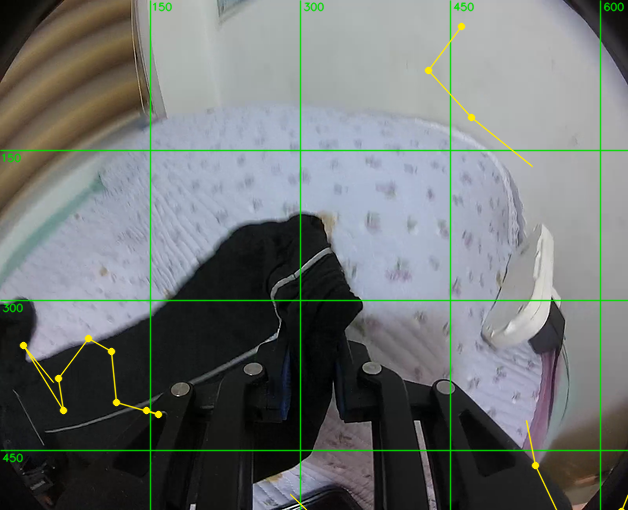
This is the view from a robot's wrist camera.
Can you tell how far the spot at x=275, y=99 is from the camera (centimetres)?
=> ~47.6cm
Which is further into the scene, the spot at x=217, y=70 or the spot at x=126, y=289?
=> the spot at x=217, y=70
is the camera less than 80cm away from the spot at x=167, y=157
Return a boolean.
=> true
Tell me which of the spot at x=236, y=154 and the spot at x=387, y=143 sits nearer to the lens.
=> the spot at x=387, y=143
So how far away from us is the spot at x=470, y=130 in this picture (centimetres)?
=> ~26.1cm
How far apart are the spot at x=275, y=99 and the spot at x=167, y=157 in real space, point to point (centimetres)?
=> ~29.1cm
